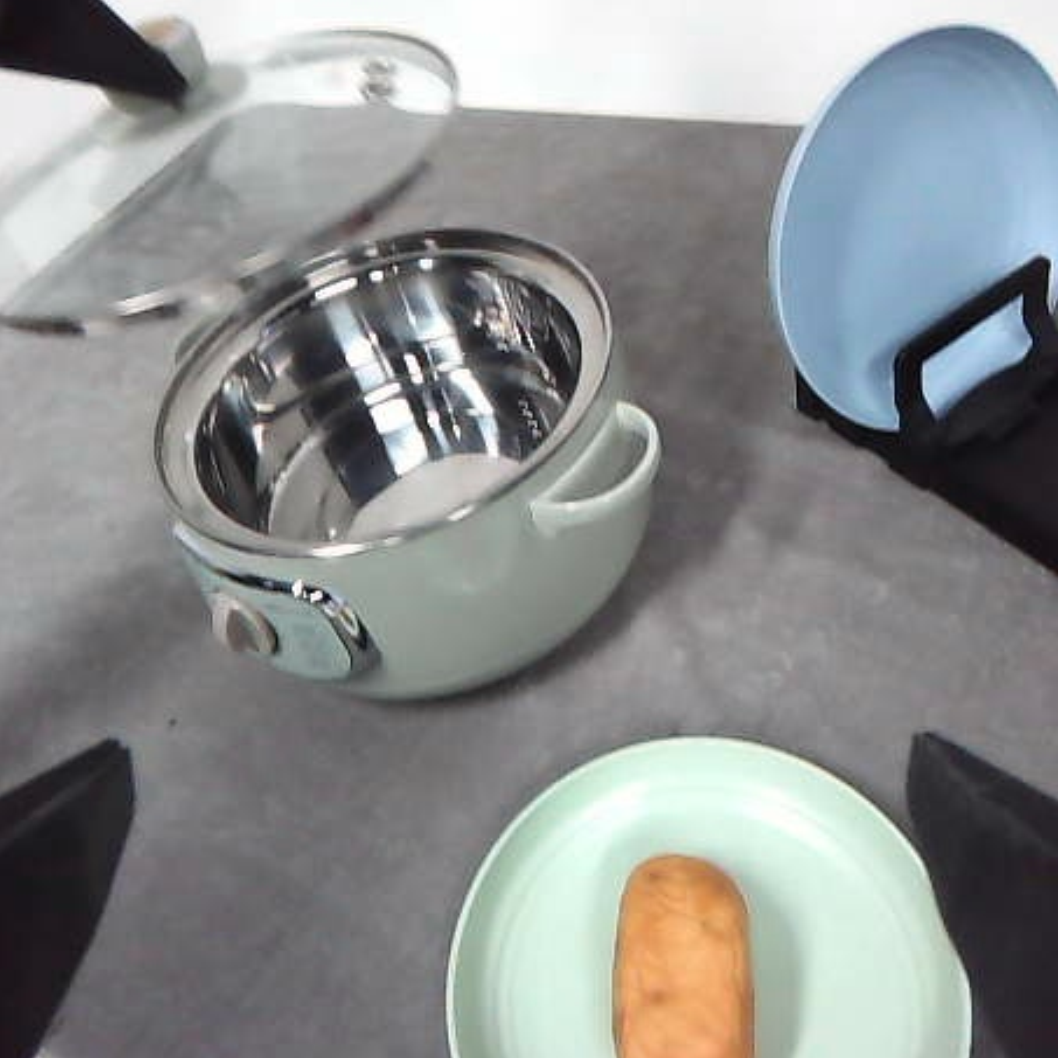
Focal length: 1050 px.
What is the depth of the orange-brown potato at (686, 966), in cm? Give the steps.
True span ≈ 4.9 cm
Edge pixels: (615, 966), (750, 966)
Apparent span = 750 - 615 = 135 px
Distance = focal length * true span / apparent span = 1050 * 4.9 / 135 = 38.1 cm
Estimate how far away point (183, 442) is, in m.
0.538
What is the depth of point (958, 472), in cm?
54.9
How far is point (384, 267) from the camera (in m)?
0.597
